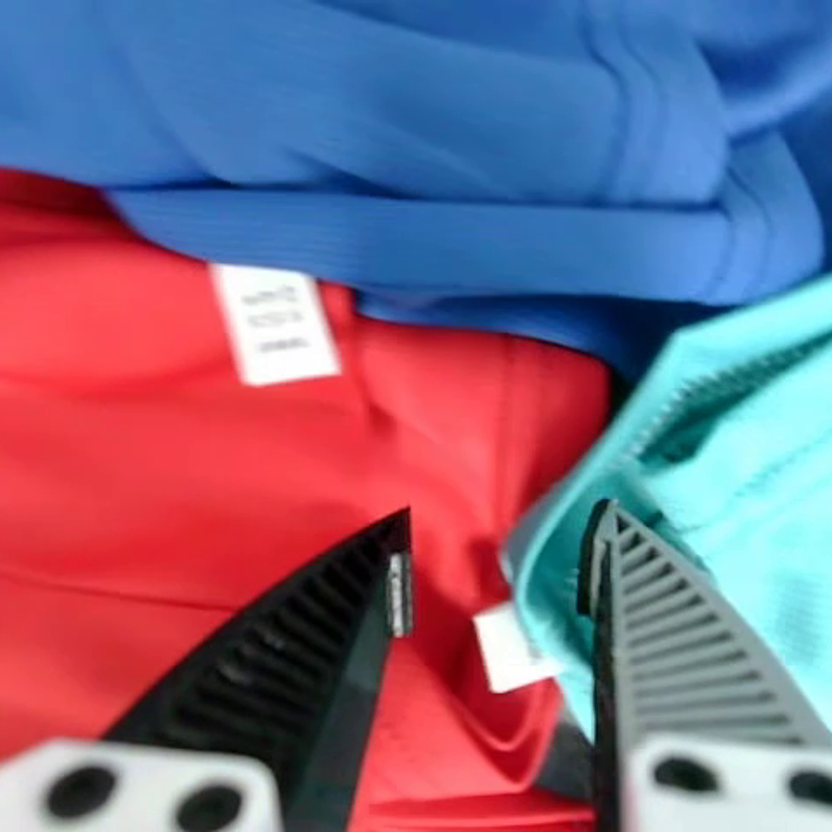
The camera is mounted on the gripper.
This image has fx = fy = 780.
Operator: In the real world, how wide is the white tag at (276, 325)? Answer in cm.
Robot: 1.4 cm
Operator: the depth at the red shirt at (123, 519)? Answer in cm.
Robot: 12.4 cm
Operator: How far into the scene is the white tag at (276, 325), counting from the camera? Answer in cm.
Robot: 10.8 cm
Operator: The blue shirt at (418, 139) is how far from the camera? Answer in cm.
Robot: 9.7 cm
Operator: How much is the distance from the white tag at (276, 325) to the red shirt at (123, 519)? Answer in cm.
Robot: 4.3 cm
